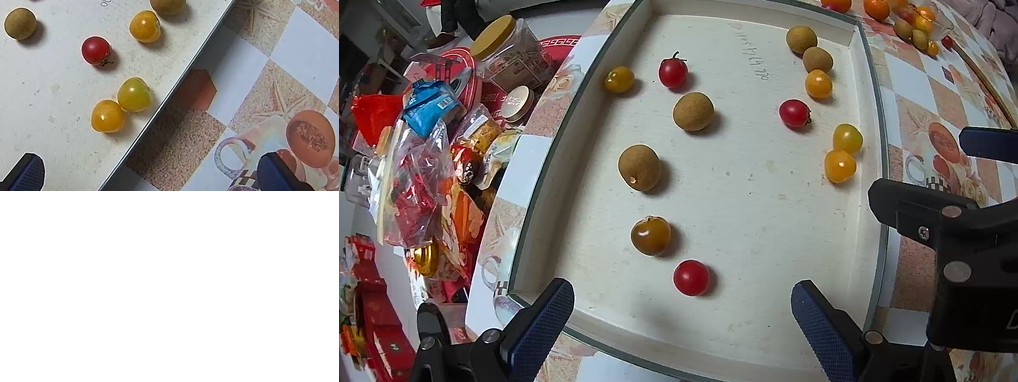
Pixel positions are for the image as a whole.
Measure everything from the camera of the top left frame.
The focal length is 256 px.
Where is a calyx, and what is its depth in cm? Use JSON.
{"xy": [104, 61], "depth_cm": 17.3}
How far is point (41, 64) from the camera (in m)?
0.184
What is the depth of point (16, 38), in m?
0.178
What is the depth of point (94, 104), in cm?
17.7
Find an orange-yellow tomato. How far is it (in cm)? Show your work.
Location: (145, 26)
Edge pixels: (138, 12), (152, 43)
Size in pixels = sqrt((152 - 138)^2 + (43 - 12)^2) = 34 px
Real size ≈ 2.3 cm
Depth = focal length * real size / size in pixels = 256 * 2.3 / 34 = 17.3 cm
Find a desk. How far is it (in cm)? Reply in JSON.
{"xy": [301, 69], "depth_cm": 18.1}
